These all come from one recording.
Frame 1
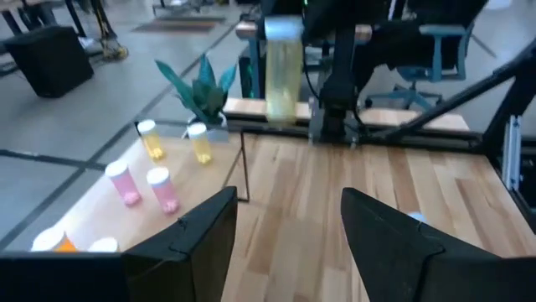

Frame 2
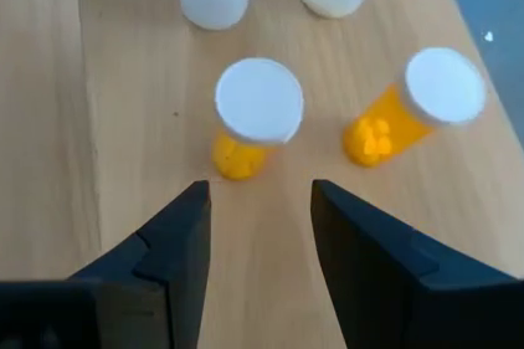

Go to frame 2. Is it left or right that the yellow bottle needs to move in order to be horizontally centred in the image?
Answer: left
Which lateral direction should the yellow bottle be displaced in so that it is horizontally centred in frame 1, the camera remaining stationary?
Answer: right
